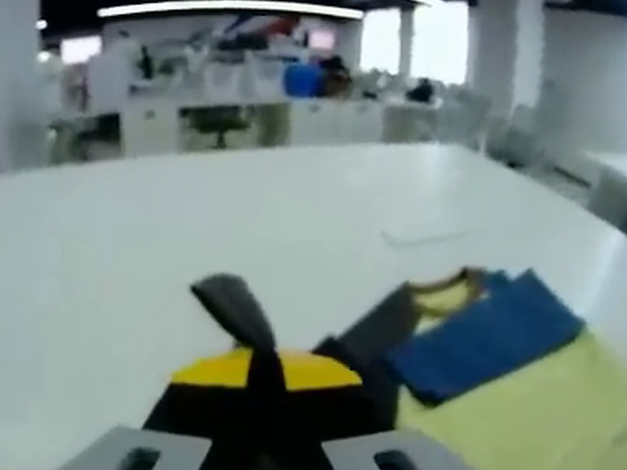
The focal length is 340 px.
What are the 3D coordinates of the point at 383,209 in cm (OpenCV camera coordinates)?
(14.2, -4.9, 66.3)

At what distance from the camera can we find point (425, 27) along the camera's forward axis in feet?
15.98

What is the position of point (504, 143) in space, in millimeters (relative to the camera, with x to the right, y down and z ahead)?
(2049, -902, 3047)

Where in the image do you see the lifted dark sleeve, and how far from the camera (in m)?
(224,299), 0.127 m

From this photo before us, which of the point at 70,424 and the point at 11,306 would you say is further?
the point at 11,306

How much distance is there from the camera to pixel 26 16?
1.52 m

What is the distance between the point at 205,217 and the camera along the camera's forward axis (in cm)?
57.6

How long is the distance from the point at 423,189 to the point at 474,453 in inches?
25.52

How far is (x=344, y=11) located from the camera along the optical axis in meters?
5.43

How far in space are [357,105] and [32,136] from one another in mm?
2655

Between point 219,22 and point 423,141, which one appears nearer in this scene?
point 423,141

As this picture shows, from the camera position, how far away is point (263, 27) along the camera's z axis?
5277 mm

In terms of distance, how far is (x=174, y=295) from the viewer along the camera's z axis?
38.9cm

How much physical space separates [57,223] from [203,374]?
60.5cm

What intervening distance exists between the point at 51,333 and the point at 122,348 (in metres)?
0.10

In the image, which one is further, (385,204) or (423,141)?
(423,141)

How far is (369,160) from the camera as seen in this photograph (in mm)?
957

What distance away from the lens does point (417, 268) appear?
19.35 inches
